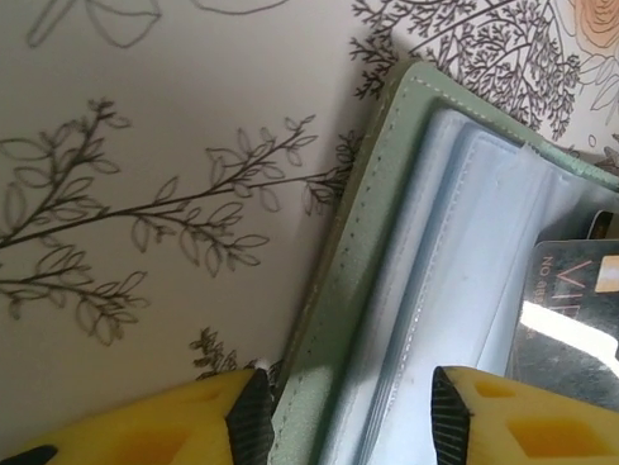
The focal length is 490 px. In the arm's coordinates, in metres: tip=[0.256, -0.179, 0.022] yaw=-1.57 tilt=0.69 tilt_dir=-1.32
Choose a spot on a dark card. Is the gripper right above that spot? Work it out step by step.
Dark card: at (608, 309)
Spot straight below the gripper: (320, 367)
Offset right in the picture ≈ 0.089 m
Offset up in the picture ≈ -0.010 m (measured parallel to the ground, though from here the point appears above the landing spot)
Picture right, in the arm's axes = (cos(yaw), sin(yaw)) = (cos(-1.57), sin(-1.57)) = (0.001, -1.000)
Picture up, in the arm's axes = (-sin(yaw), cos(yaw)) = (1.000, 0.001)
Move = offset right × picture right + offset up × picture up = 0.089 × (0.001, -1.000) + (-0.010) × (1.000, 0.001) = (-0.010, -0.089) m
New position = tip + move = (0.256, -0.179) + (-0.010, -0.089) = (0.246, -0.268) m
Distance to move = √((-0.010)² + (-0.089)²) = 0.090 m
Lined up (within 0.02 m)? 0.090 ≥ 0.02, so no
